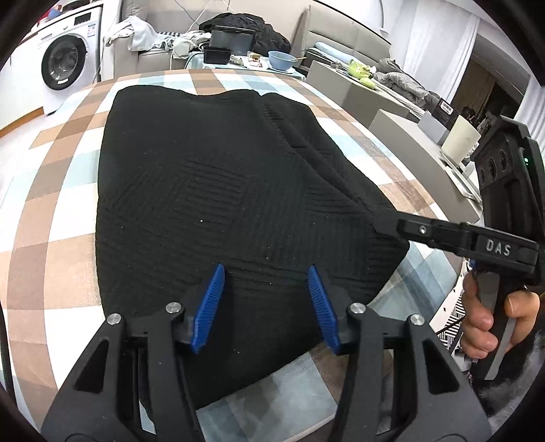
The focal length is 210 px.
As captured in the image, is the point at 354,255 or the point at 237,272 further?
the point at 354,255

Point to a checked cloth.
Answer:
(61, 204)

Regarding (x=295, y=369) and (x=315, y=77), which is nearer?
(x=295, y=369)

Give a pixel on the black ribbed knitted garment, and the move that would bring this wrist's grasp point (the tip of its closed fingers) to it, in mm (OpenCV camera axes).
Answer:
[221,204], offset (-34, -45, 32)

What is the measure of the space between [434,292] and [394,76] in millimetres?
3011

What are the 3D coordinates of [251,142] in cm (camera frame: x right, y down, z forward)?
(-1.6, -8.6, 23.3)

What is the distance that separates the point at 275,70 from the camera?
106.3 cm

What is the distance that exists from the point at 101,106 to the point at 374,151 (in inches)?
21.86

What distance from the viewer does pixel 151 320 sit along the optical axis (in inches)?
2.56

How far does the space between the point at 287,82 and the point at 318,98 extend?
117mm

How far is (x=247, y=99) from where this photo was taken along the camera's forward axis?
29.7cm

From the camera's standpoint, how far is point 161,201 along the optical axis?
5.84 inches

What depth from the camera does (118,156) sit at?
0.522ft

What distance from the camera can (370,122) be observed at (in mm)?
899

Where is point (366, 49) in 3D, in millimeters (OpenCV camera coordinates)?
(1840, -3091, 2599)

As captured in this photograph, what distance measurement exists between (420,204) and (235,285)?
1.168 feet

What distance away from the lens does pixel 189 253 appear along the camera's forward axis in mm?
133

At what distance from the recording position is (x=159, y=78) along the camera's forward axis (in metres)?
0.400

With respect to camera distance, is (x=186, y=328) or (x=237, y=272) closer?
(x=186, y=328)
